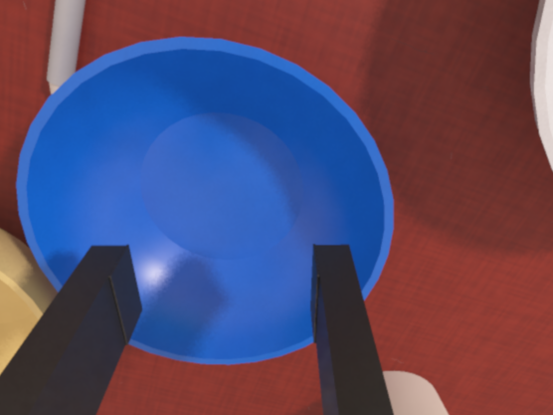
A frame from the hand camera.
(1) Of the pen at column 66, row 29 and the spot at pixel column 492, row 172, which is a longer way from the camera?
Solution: It would be the spot at pixel column 492, row 172.
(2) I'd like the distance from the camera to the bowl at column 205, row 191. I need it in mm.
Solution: It's 172 mm away.
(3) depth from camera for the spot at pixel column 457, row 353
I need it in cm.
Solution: About 21.9 cm from the camera.
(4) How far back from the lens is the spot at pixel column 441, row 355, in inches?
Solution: Approximately 8.6 in.
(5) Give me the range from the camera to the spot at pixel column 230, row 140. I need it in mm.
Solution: Approximately 162 mm.
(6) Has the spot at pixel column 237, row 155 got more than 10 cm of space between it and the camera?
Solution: yes
